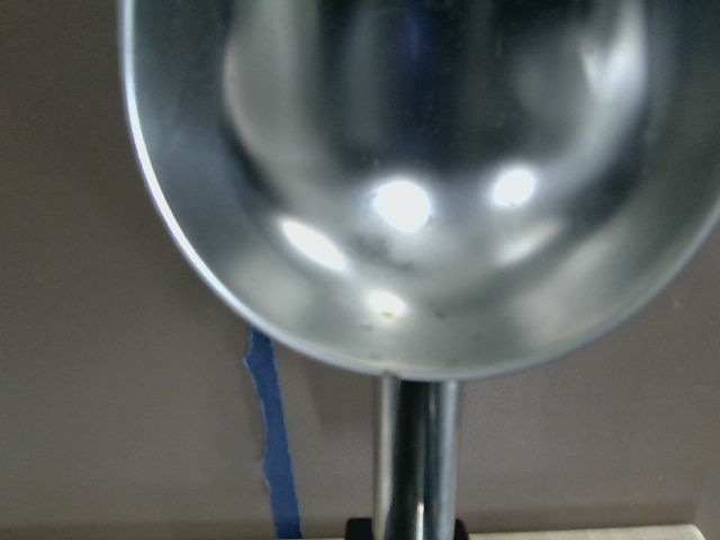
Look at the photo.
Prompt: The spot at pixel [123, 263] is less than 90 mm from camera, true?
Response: no

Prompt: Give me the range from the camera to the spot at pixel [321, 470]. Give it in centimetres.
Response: 17.9

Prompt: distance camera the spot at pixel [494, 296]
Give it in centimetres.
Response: 11.3

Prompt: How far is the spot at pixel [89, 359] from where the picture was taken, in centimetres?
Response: 15.9

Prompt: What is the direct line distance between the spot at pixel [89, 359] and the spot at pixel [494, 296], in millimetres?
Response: 123

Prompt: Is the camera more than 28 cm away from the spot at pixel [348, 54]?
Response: no

